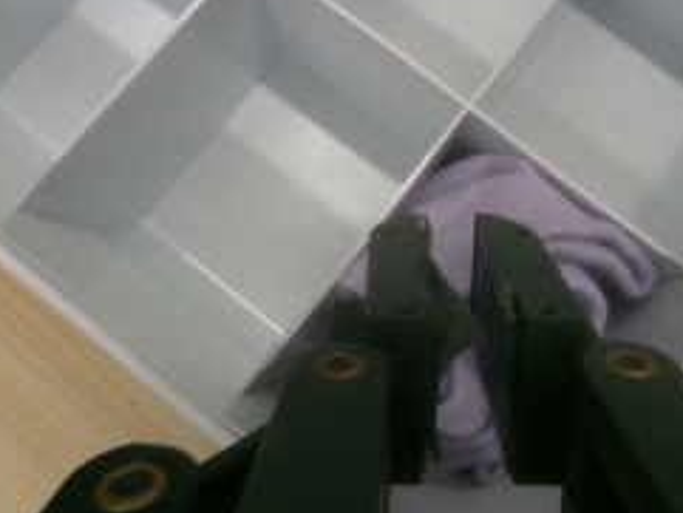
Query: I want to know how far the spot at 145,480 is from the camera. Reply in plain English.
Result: I'd say 2.6 inches.
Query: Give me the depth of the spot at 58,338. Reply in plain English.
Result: That's 7.3 inches.
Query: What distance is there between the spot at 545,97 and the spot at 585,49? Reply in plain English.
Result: Around 0.8 inches, point to point.
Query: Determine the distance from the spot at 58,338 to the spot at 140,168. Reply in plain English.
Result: Just about 2.3 inches.
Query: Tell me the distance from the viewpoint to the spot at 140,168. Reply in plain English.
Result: 6.4 inches from the camera.
